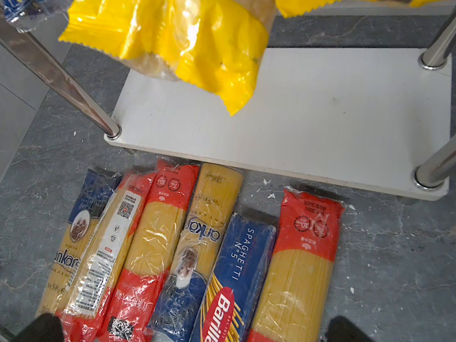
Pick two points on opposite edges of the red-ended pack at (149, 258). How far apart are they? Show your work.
True span: about 6.9 cm
Edges: (129, 251), (169, 265)
Span in pixels = sqrt((169 - 129)^2 + (265 - 251)^2) = 42 px
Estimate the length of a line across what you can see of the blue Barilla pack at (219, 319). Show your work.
True span: about 6.6 cm
Edges: (199, 313), (249, 329)
Span in pixels = sqrt((249 - 199)^2 + (329 - 313)^2) = 52 px
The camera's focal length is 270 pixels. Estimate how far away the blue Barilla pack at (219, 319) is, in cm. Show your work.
Depth = focal length * true span / span in pixels = 270 * 6.6 / 52 = 34.3 cm
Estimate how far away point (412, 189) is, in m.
0.321
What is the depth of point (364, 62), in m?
0.394
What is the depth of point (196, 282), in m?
0.394
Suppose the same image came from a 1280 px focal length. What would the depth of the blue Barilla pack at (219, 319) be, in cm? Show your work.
Depth = focal length * true span / span in pixels = 1280 * 6.6 / 52 = 162.5 cm
